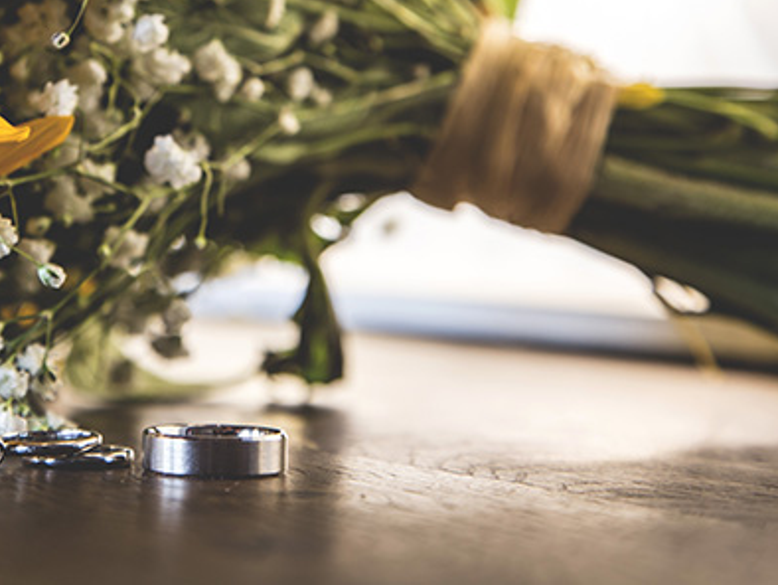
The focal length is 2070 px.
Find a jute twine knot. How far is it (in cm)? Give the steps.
Pixel: (520, 133)
Edge pixels: (476, 204), (569, 52)
Size in the image = sqrt((569 - 476)^2 + (204 - 52)^2) = 178 px
True size ≈ 3.5 cm
Depth = focal length * true size / size in the image = 2070 * 3.5 / 178 = 40.7 cm
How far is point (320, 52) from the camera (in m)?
0.407
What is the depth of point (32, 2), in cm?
35.8
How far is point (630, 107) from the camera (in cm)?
42.1
